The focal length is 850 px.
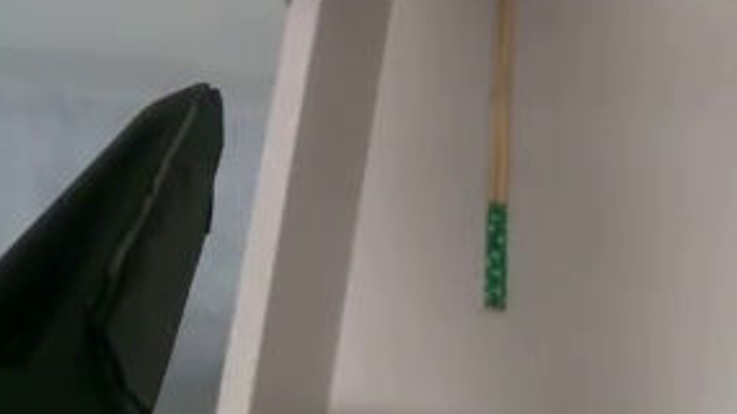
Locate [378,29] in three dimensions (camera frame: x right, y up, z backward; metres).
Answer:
(0.008, 0.123, -0.589)

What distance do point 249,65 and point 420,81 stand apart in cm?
14.8

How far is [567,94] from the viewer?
57.2 cm

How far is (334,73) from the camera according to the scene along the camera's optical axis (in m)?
0.527

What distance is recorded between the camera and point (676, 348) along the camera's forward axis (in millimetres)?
537

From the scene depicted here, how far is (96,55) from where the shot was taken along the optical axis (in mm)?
730

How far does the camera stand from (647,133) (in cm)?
55.4

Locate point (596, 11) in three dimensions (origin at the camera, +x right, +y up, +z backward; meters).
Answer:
(0.158, 0.135, -0.568)

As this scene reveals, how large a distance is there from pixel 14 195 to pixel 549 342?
0.779 meters

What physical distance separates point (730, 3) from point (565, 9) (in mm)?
112

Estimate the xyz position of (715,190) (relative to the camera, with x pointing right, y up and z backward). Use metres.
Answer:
(0.228, 0.010, -0.538)

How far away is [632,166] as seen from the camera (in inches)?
21.91

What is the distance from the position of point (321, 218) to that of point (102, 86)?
16.34 inches

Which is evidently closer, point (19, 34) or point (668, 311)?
point (668, 311)

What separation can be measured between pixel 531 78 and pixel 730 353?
22.4 centimetres

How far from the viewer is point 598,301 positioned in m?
0.556

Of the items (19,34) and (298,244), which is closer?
(298,244)

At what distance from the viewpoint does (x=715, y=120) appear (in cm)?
54.0

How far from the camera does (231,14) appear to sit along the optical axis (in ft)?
1.778

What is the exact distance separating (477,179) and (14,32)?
0.383m
